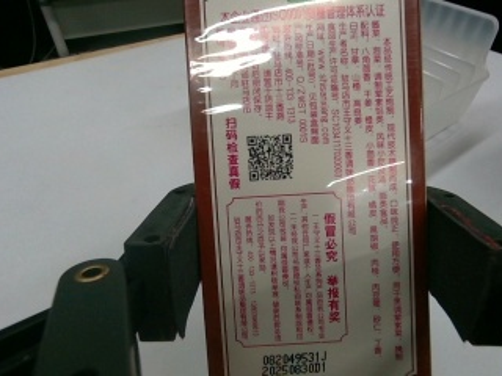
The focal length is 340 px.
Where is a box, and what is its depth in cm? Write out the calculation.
Position in the image: (305, 66)
Endpoints: (197, 191), (424, 184)
Span in pixels = sqrt((424 - 197)^2 + (191 - 184)^2) = 227 px
Physical span: about 5.2 cm
Depth = focal length * physical span / span in pixels = 340 * 5.2 / 227 = 7.8 cm
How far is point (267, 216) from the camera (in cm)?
7.8
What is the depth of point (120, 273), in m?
0.063
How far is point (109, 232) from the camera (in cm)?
22.7
